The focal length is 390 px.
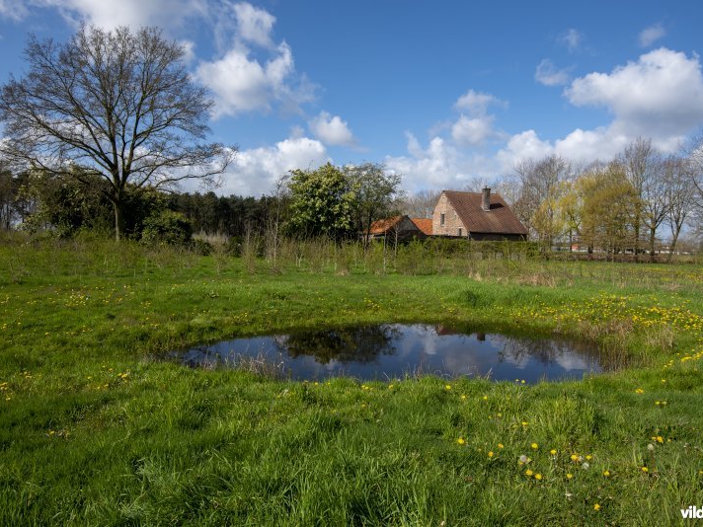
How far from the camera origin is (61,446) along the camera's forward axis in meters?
3.42

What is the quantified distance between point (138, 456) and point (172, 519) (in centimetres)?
100

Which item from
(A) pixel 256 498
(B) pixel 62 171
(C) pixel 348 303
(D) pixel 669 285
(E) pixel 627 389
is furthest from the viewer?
(B) pixel 62 171

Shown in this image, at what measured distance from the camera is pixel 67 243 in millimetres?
18000

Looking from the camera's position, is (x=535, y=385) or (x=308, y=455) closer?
(x=308, y=455)

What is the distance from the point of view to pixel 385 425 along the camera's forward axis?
3881mm

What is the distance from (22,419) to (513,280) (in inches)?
638

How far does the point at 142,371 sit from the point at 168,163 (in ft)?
76.6

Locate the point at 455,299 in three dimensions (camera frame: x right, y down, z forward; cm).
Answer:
(369, 127, 1368)

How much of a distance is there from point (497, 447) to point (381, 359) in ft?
16.1

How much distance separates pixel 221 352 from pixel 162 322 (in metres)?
2.36

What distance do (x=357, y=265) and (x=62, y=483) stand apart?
20.2 metres

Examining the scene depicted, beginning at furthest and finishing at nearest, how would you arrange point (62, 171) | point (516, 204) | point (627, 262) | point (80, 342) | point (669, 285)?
point (516, 204) → point (627, 262) → point (62, 171) → point (669, 285) → point (80, 342)

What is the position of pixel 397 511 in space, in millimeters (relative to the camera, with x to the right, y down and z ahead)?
(276, 1481, 2321)

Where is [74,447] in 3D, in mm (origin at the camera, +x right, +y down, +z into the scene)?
(-2334, 1556, 3359)

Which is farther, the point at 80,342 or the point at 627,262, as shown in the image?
the point at 627,262

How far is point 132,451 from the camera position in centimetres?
325

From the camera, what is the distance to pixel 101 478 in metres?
2.86

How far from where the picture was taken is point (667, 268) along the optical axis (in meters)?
27.4

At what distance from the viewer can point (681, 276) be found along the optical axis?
65.5ft

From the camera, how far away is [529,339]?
9875 millimetres

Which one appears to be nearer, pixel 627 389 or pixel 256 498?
pixel 256 498

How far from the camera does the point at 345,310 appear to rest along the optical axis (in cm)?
1235
